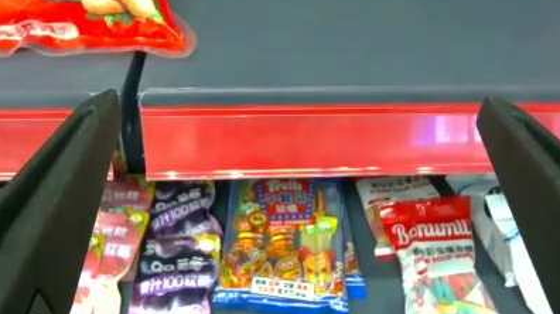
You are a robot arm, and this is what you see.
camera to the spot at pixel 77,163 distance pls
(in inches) Around 3.7 in.
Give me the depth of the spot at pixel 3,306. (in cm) Around 6.5 cm.
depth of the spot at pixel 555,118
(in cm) Around 25.0 cm.
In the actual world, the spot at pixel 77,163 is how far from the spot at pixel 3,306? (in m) Around 0.036 m.
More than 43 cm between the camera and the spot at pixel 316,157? No.
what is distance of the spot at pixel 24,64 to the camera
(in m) Around 0.234 m.
